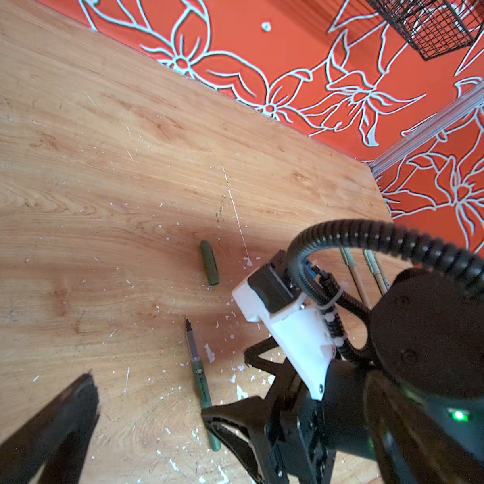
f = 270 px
Measured at the fingertips, my distance to the dark green pen cap is 272 mm.
